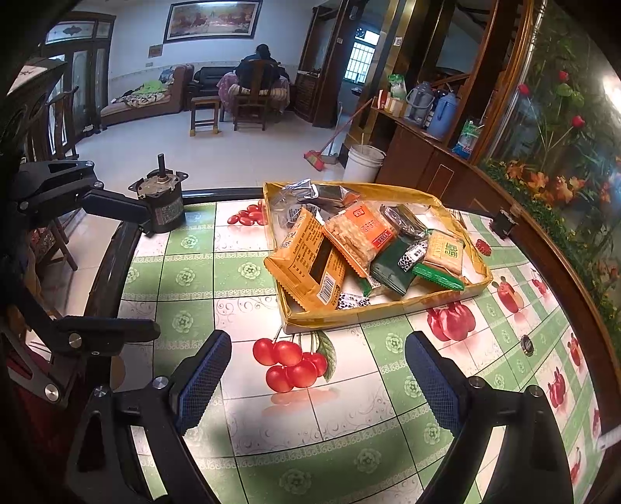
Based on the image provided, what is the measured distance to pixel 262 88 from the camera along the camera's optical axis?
2319 mm

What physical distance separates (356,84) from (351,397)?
5116 millimetres

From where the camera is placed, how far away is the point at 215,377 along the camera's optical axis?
89mm

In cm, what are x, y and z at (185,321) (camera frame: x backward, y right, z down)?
(-18.5, -11.6, 4.8)

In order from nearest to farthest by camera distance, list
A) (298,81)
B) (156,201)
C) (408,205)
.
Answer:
(156,201) → (408,205) → (298,81)

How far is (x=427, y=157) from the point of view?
4.087 ft

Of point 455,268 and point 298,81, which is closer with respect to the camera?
point 455,268

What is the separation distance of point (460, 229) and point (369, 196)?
158 mm

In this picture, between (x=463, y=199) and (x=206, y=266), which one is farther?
(x=463, y=199)

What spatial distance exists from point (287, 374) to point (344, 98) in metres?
4.380

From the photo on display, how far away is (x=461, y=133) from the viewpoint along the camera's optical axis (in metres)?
1.113

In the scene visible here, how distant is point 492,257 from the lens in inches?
15.21

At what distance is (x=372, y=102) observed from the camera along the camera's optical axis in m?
1.647

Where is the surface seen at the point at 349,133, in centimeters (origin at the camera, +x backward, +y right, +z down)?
(-214.3, 33.0, -136.1)

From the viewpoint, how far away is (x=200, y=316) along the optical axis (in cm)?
19.2

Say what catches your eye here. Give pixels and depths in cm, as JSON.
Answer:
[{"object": "long yellow-orange packet", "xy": [306, 267], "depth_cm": 19.8}, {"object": "broom", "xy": [314, 159], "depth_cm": 214.8}, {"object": "person", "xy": [260, 65], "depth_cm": 197.7}, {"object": "small grey motor", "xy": [161, 202], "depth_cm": 21.7}, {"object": "shallow gold tray", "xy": [372, 316], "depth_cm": 21.7}, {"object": "orange cracker packet", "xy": [360, 232], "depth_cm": 23.6}]

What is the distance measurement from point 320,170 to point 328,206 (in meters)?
2.025

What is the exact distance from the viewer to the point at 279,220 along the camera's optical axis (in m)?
0.255
